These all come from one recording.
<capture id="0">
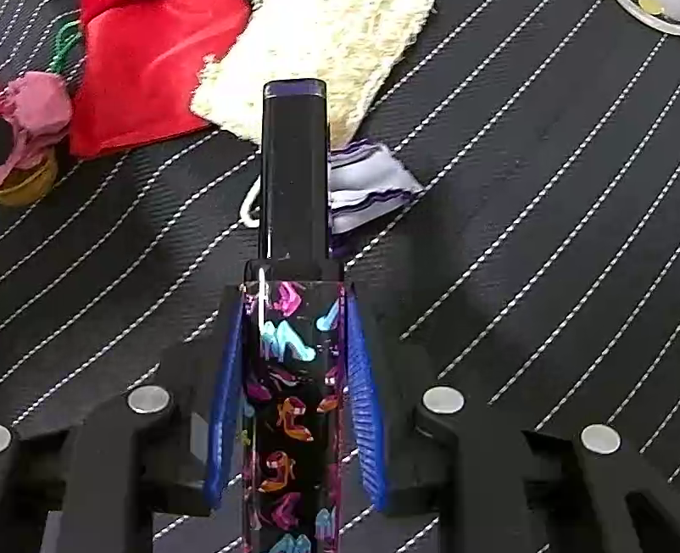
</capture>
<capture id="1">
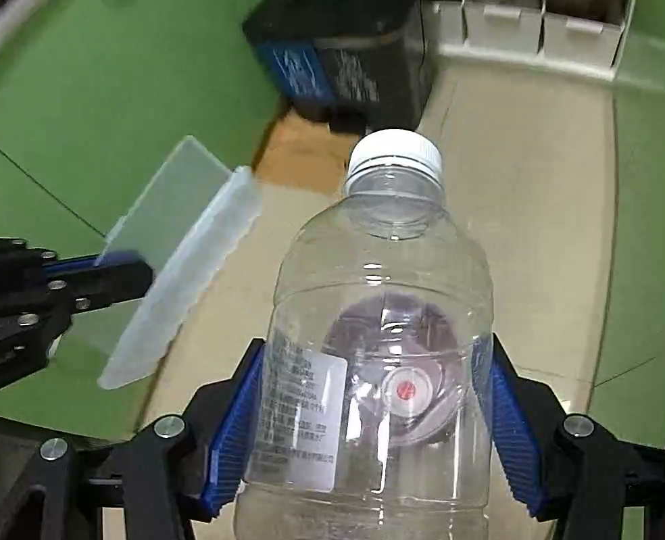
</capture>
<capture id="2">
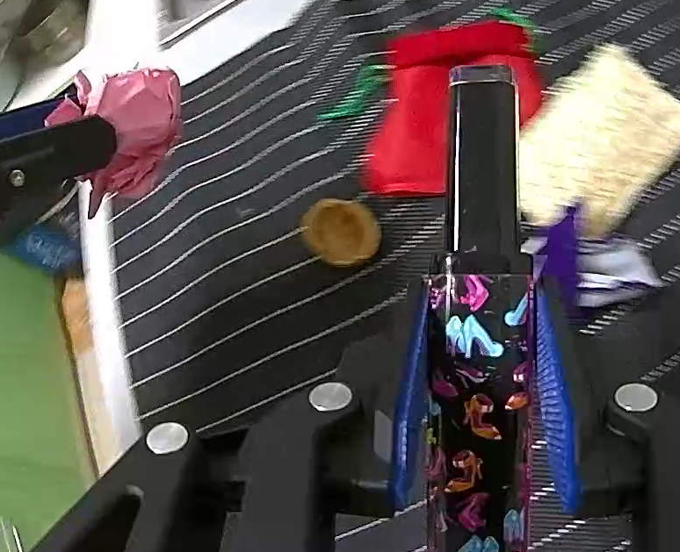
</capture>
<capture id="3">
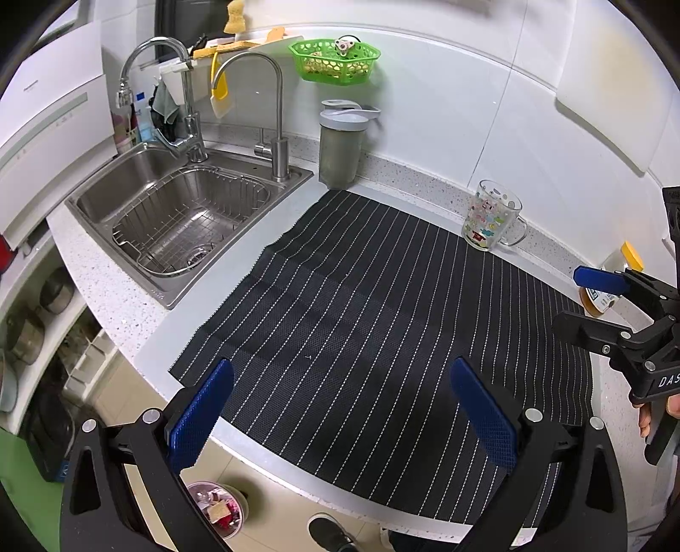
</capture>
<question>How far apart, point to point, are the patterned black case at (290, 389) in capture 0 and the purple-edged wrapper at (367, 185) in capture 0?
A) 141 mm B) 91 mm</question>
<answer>B) 91 mm</answer>
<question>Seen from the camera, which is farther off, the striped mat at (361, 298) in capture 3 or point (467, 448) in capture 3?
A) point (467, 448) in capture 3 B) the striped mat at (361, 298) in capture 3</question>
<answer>B) the striped mat at (361, 298) in capture 3</answer>
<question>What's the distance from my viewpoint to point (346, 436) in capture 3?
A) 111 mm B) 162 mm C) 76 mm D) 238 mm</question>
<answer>D) 238 mm</answer>
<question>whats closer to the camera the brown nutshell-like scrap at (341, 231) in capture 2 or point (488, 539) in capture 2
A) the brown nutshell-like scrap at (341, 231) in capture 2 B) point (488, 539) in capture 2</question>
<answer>B) point (488, 539) in capture 2</answer>
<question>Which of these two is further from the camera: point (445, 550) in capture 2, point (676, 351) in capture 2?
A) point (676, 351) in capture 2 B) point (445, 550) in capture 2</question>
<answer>A) point (676, 351) in capture 2</answer>
